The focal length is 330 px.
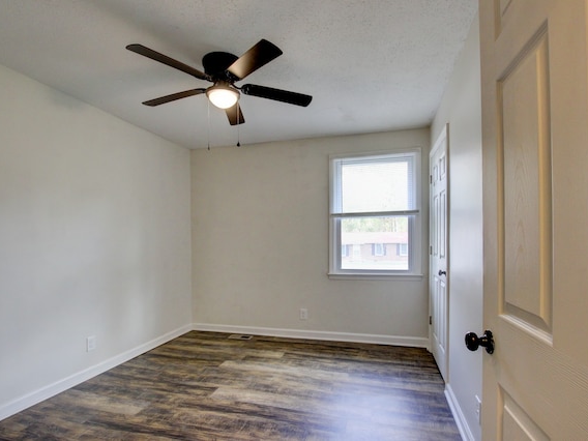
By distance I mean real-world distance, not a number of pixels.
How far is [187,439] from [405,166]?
328cm

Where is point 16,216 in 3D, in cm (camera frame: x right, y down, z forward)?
(-203, -3, 236)

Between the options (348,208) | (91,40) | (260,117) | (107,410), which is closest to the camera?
(91,40)

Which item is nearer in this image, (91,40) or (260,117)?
(91,40)

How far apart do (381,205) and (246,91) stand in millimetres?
2259

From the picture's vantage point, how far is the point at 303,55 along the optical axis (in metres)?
2.19

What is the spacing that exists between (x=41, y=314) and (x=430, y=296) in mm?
3565

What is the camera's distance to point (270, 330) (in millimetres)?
4109

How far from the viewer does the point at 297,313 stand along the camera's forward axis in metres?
4.04

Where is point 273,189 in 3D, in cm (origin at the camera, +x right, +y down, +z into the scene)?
(-26, -39, 415)

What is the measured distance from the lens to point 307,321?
3999mm

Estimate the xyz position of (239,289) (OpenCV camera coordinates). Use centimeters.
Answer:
(-71, 89, 425)

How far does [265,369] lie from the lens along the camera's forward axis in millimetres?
3078

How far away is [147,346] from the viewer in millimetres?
3597

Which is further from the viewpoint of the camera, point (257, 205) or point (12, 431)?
point (257, 205)

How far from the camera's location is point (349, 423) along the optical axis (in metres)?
2.20

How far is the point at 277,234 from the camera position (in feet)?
13.5

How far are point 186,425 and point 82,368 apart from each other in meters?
1.32

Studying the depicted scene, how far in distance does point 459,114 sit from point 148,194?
10.3 ft

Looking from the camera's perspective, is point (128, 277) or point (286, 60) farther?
point (128, 277)

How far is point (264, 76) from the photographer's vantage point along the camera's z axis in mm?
2433

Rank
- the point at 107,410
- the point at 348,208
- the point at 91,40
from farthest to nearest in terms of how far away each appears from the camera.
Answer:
the point at 348,208
the point at 107,410
the point at 91,40

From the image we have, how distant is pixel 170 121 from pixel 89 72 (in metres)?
1.04
